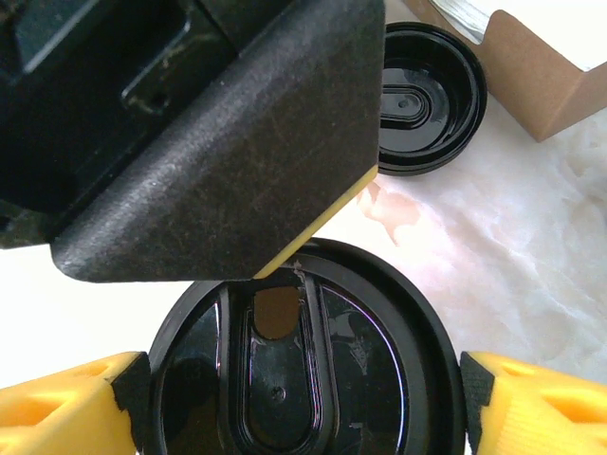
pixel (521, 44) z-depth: 19.7 centimetres.
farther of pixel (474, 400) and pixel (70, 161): Pixel (474, 400).
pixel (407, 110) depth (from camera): 22.7 centimetres.
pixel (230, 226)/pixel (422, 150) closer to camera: Pixel (230, 226).
